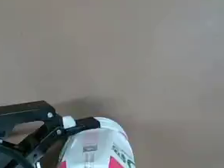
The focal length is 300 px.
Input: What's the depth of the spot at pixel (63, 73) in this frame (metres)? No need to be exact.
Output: 0.34 metres
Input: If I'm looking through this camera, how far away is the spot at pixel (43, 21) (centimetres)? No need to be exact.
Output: 35 centimetres
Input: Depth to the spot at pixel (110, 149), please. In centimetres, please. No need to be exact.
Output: 21 centimetres
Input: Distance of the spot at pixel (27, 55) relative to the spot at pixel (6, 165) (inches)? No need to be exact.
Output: 5 inches
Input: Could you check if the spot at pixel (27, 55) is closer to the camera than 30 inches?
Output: yes
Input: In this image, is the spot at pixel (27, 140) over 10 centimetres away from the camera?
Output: yes
